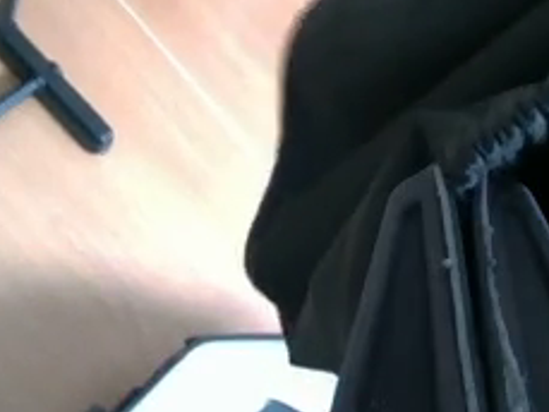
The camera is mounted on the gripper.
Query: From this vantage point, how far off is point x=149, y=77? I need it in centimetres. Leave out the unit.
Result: 117.2
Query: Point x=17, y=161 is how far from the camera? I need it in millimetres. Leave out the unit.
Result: 1071
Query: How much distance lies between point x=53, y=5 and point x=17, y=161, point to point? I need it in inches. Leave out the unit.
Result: 9.5
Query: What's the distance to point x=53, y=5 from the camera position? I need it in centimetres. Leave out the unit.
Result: 116.0
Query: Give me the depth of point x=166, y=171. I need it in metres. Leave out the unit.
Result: 1.134
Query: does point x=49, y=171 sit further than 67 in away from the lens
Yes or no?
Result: No
